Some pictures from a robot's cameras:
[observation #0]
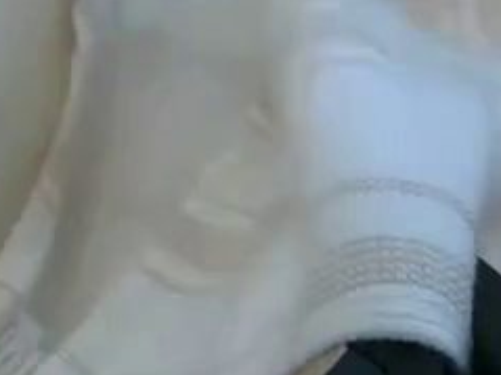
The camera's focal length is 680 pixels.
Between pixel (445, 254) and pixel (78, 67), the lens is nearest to pixel (445, 254).
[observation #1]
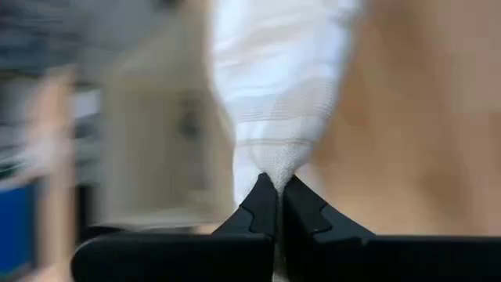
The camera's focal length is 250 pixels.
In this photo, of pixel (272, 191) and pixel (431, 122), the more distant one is pixel (431, 122).
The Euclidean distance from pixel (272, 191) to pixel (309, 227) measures 2.6 cm.
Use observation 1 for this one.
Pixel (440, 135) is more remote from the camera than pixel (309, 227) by 26.1 cm.
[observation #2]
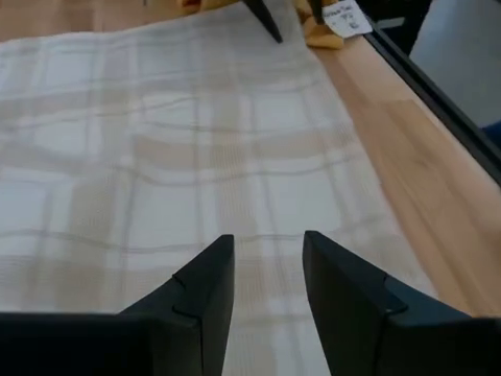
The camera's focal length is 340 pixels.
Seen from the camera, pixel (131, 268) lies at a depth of 16.8 cm.
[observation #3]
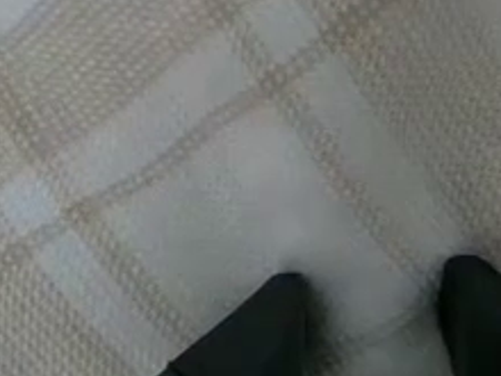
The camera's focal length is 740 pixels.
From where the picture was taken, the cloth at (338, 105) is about 10.2 cm away.
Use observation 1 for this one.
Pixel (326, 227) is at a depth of 6.3 cm.
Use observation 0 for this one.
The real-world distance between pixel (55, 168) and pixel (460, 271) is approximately 25.4 cm.
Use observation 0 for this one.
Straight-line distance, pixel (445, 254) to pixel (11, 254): 25.0 cm.
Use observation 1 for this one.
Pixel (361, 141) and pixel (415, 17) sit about 18.6 cm from each other.
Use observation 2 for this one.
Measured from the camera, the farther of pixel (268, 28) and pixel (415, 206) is pixel (268, 28).
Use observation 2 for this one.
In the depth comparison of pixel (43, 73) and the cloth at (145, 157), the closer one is the cloth at (145, 157).
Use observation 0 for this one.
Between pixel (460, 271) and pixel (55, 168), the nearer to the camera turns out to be pixel (460, 271).
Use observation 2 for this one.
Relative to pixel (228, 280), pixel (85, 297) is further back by 7.3 cm.
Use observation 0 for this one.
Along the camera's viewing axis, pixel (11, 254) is 30.8 cm out.
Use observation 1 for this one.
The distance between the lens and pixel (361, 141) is 38.3 cm.
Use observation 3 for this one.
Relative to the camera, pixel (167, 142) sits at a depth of 10.7 cm.
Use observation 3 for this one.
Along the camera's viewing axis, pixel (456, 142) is 10.0 cm out.
